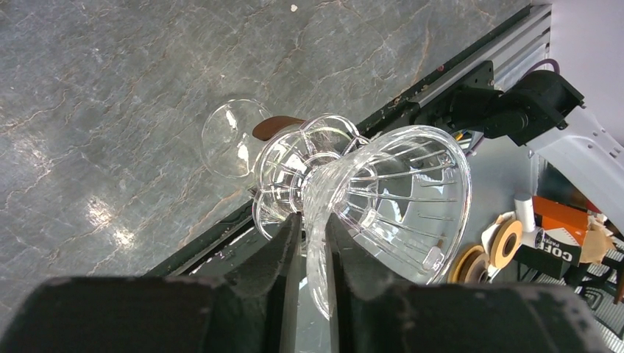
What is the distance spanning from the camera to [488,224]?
697 mm

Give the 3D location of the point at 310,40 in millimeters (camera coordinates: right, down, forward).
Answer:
(-7, -141, 327)

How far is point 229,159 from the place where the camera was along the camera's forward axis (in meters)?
0.315

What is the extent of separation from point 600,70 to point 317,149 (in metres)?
0.682

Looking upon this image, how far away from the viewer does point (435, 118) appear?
473mm

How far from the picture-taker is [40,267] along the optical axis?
25.1 cm

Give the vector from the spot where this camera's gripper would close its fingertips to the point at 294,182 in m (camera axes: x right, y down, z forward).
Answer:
(-0.012, -0.015, 0.043)

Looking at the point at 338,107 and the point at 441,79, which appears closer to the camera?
the point at 338,107

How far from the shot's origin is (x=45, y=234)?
24.6 centimetres

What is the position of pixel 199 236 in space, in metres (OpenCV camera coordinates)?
(-0.120, 0.060, 0.323)

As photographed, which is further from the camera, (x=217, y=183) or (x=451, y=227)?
(x=217, y=183)

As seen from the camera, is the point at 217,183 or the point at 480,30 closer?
the point at 217,183

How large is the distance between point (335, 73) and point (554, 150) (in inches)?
11.22

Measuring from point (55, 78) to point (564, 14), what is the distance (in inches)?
30.17

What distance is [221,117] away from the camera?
298 mm

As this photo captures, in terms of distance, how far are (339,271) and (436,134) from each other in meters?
0.100

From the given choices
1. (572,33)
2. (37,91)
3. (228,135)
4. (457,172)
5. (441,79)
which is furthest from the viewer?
(572,33)

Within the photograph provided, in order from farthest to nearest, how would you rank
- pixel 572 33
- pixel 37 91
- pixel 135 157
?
pixel 572 33
pixel 135 157
pixel 37 91

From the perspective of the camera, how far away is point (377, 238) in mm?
202

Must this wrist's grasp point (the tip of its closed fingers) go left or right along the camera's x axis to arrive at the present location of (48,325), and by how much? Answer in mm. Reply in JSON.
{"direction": "left", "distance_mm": 24}

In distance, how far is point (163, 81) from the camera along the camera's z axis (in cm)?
26.1

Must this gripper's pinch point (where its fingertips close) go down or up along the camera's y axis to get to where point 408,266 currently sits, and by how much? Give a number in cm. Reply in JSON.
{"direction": "down", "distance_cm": 3.6}

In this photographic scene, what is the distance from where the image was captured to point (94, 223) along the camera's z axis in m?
0.264

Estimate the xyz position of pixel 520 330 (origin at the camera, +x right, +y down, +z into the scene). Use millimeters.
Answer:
(19, 15, 30)

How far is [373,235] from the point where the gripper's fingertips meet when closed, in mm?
68

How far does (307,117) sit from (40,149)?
0.233 metres

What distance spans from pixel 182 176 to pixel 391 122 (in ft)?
0.902
